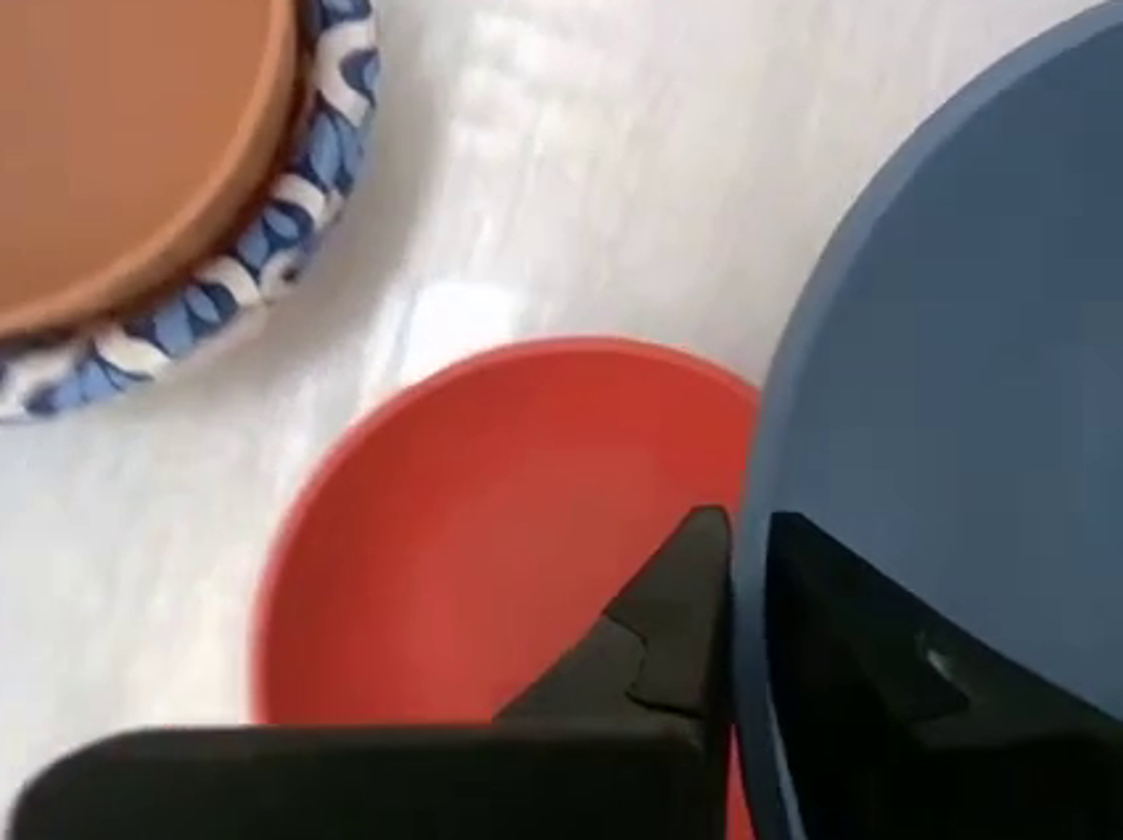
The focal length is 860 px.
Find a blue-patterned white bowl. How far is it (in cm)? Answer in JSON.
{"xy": [11, 381], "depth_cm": 18.3}
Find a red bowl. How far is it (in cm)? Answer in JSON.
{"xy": [498, 497], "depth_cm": 23.4}
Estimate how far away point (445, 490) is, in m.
0.223
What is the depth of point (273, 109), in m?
0.184
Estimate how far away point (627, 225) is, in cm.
26.8
